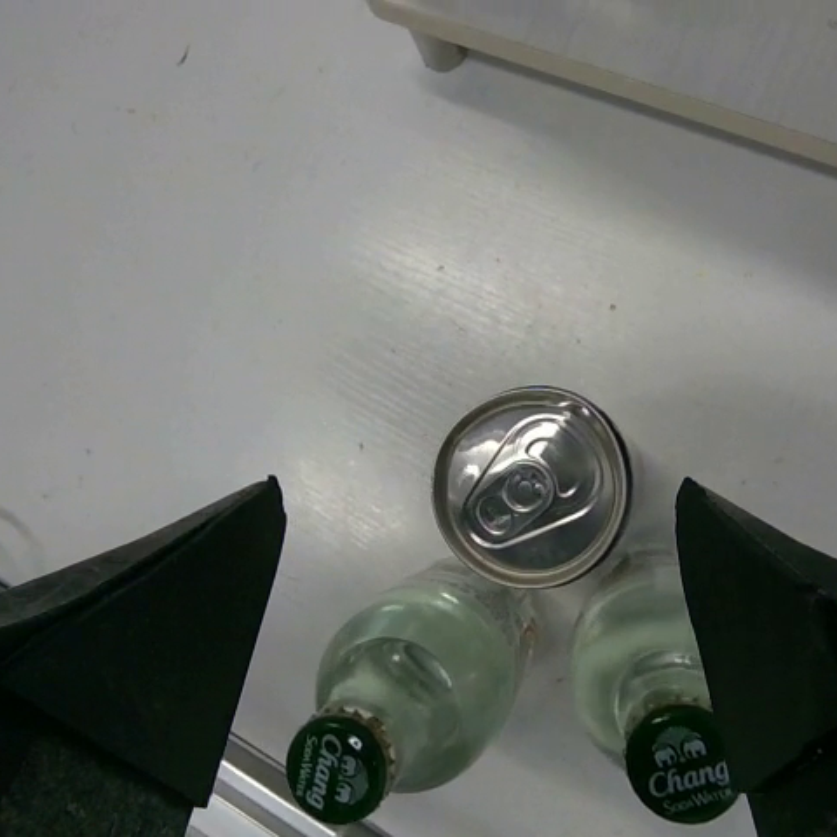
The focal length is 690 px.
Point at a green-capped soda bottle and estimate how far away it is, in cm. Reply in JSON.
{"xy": [419, 679], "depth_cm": 19.6}
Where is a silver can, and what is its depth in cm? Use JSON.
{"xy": [530, 478], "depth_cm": 18.4}
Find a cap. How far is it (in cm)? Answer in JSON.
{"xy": [337, 762], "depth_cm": 16.7}
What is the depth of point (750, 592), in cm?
10.2
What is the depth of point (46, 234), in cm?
38.8
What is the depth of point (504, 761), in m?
0.327
